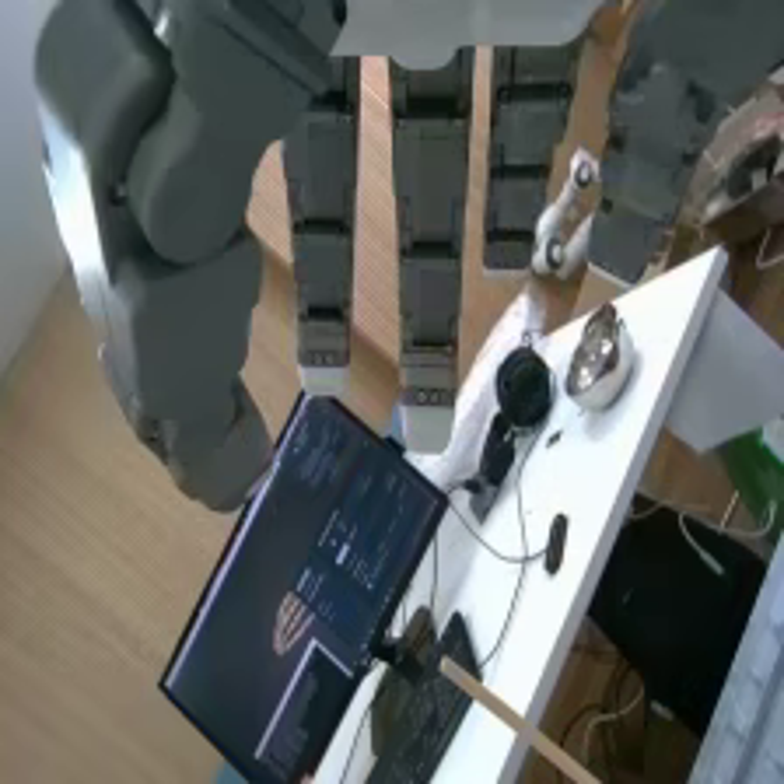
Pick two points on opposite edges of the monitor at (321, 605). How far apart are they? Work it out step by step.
True size ~ 32.6 cm
Opposite edges: (223, 557), (382, 636)
Size in the image = sqrt((382 - 223)**2 + (636 - 557)**2) = 178 px
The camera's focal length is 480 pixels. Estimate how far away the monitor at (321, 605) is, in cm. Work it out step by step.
Depth = focal length * true size / size in the image = 480 * 32.6 / 178 = 87.9 cm
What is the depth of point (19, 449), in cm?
238.3
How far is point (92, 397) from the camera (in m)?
2.425
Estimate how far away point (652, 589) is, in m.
0.817
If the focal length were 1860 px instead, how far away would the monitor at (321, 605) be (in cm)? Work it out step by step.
Depth = focal length * true size / size in the image = 1860 * 32.6 / 178 = 340.7 cm
